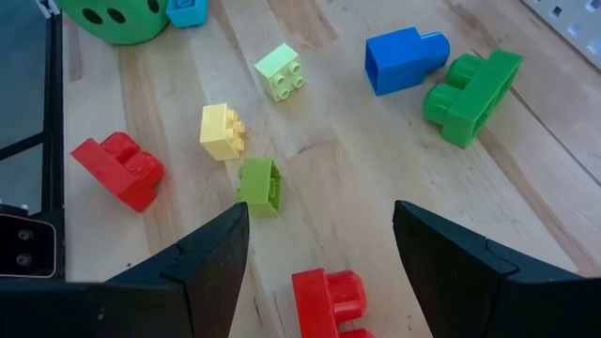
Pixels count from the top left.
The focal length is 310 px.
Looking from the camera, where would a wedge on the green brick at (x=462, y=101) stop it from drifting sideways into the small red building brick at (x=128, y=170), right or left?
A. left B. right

A.

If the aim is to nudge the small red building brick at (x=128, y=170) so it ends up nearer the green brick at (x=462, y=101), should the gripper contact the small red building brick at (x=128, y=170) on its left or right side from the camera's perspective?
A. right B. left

B.

